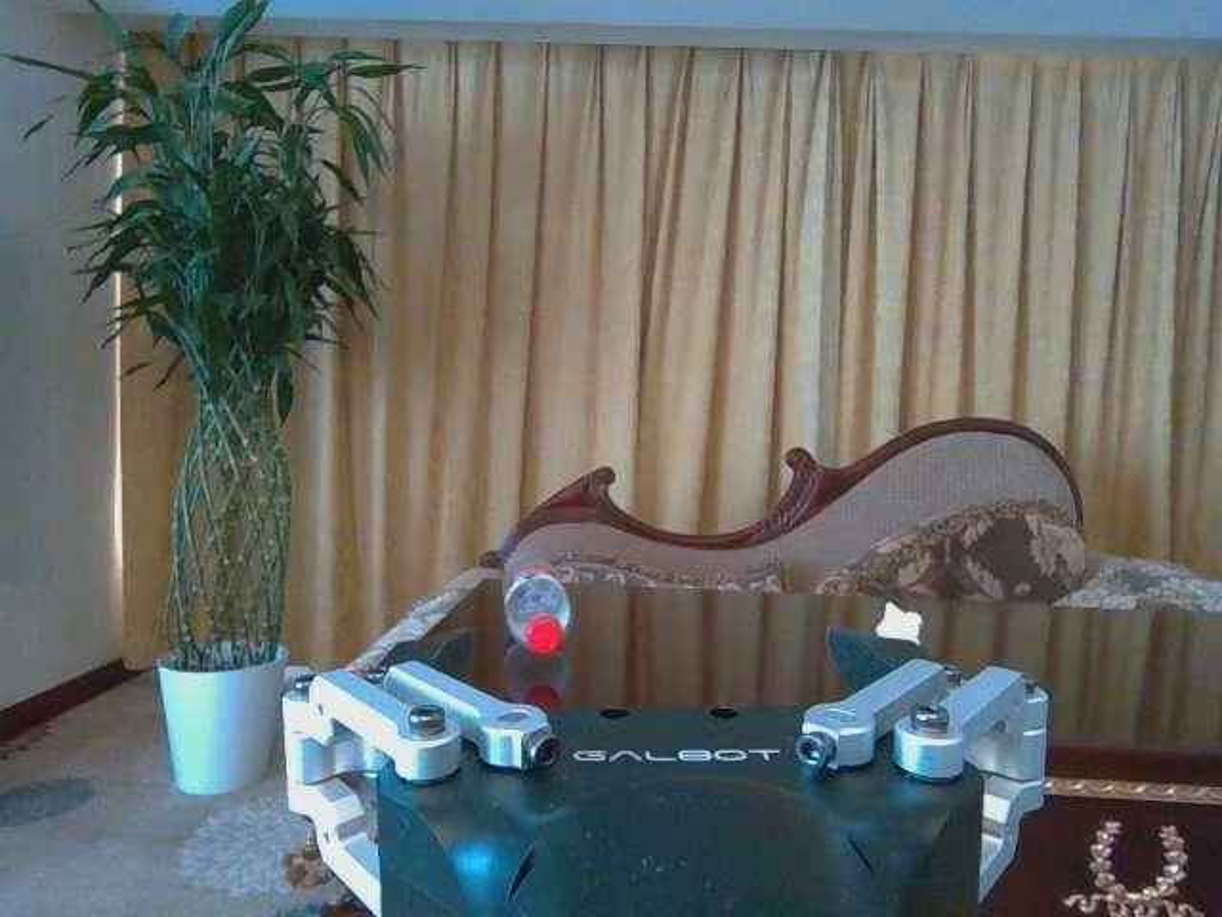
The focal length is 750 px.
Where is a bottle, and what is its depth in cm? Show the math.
Position in the image: (537, 600)
Opposite edges: (505, 609), (569, 609)
Size in the image = 569 - 505 = 64 px
Actual size ≈ 6.2 cm
Distance = focal length · actual size / size in the image = 750 · 6.2 / 64 = 72.7 cm
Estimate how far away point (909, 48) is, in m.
2.573
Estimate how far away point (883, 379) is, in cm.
265.5
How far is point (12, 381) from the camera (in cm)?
226.3
